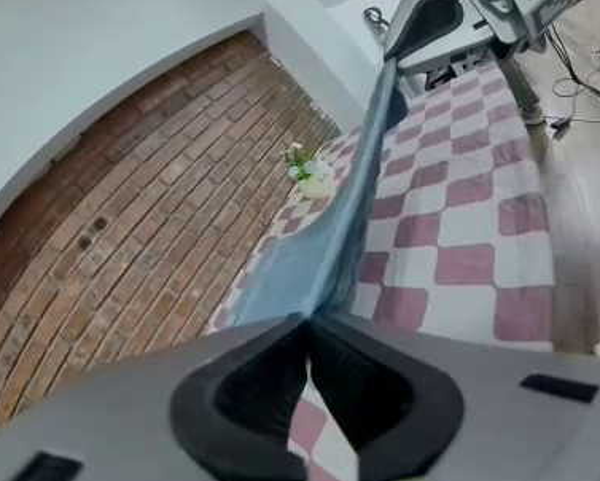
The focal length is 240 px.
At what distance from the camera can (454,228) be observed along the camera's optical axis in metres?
0.341

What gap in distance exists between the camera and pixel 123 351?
0.609m

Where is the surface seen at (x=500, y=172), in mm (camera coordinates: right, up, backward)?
(332, 97, -315)

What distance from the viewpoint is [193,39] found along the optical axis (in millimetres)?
610

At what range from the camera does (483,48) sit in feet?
0.461

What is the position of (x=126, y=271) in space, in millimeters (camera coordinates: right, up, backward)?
(-507, -110, -630)

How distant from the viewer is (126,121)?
615 mm

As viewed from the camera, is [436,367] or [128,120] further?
[128,120]

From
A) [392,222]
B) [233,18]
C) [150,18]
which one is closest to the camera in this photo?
[392,222]

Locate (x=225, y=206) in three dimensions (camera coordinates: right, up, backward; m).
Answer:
(-0.267, 0.116, -0.826)

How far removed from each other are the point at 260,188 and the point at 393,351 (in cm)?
89.0

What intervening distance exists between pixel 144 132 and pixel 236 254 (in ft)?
1.714

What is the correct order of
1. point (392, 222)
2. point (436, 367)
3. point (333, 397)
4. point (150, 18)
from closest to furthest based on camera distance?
1. point (436, 367)
2. point (333, 397)
3. point (392, 222)
4. point (150, 18)

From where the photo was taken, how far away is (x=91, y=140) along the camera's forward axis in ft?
1.817

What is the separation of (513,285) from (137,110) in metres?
1.018

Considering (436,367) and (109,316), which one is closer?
(436,367)

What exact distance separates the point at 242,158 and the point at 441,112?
704 millimetres

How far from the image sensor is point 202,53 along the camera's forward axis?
76.3 centimetres

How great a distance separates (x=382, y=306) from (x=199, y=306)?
608 millimetres

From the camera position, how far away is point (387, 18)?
1848mm

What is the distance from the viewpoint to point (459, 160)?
40.1cm

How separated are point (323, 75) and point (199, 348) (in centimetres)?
123.3
